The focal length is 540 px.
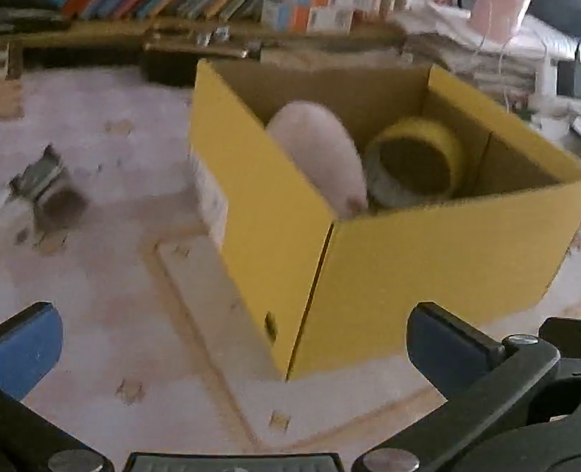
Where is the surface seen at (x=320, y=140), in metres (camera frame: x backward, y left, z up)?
(-0.395, -0.023, 0.070)

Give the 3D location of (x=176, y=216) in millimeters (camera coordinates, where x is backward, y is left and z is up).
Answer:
(-426, 92, 15)

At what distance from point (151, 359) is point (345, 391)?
11.7 centimetres

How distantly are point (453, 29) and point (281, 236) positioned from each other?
2.088 ft

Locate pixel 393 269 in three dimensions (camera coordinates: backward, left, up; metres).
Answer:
(-0.283, -0.055, -0.018)

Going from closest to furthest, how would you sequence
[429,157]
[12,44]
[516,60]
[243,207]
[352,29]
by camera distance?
[243,207]
[429,157]
[12,44]
[516,60]
[352,29]

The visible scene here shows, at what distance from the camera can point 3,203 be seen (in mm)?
348

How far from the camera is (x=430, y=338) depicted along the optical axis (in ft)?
0.43

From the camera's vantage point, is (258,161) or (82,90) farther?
(82,90)

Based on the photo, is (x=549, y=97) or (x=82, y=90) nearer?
(x=82, y=90)

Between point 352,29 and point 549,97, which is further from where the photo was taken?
point 352,29

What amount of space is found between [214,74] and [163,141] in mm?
167

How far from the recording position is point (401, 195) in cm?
49.0

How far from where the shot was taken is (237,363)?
12.51 inches

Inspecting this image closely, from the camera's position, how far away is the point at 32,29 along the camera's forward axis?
617mm

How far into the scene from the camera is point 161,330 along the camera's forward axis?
12.88 inches

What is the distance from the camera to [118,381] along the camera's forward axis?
0.944 feet

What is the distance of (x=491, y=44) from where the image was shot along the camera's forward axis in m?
0.77

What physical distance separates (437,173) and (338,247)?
245mm

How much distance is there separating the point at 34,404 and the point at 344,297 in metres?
0.18

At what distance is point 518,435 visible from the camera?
0.07 m

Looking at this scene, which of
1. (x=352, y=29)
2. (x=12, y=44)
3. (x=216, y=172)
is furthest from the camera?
(x=352, y=29)

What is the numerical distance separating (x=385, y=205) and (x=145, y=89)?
0.33 metres
